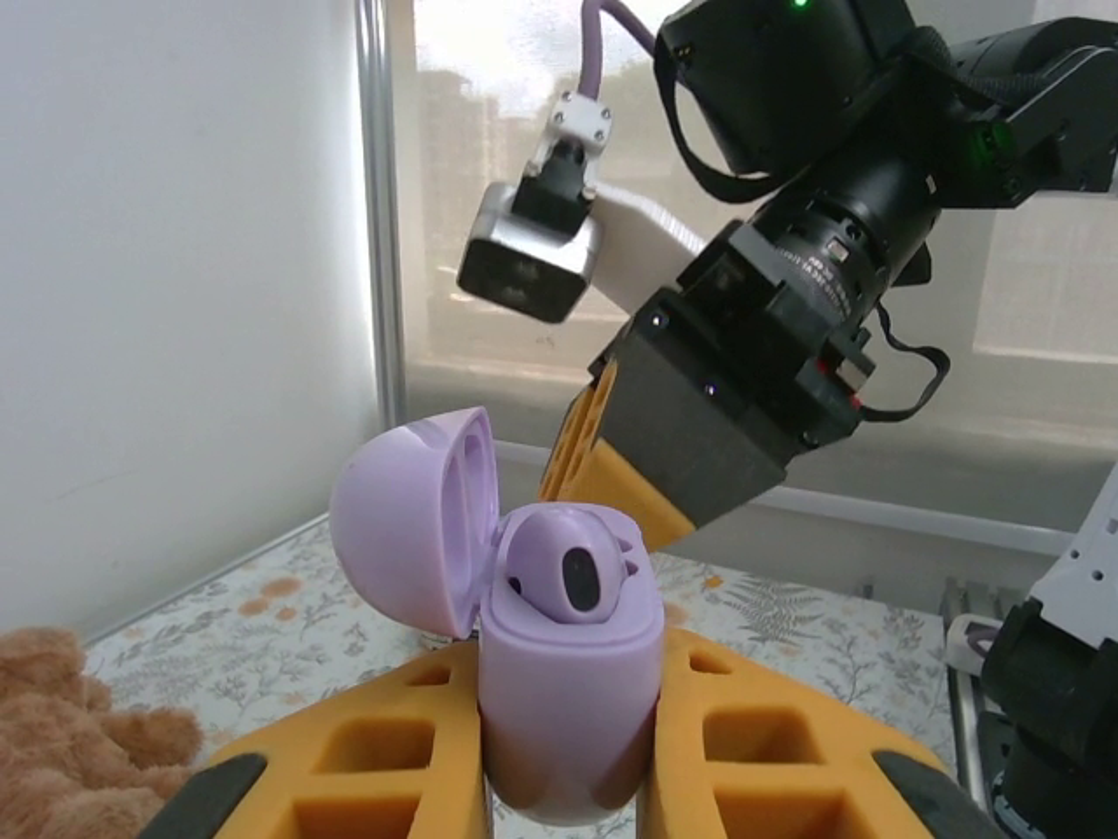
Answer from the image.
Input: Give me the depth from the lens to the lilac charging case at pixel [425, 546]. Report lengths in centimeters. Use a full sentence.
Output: The estimated depth of the lilac charging case at pixel [425, 546] from the camera is 6.9 cm.
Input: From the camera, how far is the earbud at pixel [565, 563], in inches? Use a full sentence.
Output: The earbud at pixel [565, 563] sits 2.8 in from the camera.
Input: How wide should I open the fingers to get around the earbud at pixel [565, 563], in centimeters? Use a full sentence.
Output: A grasp on the earbud at pixel [565, 563] requires a jaw opening of about 1.3 cm.
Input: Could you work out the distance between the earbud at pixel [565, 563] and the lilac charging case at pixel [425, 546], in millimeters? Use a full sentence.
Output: The real-world distance between the earbud at pixel [565, 563] and the lilac charging case at pixel [425, 546] is approximately 14 mm.
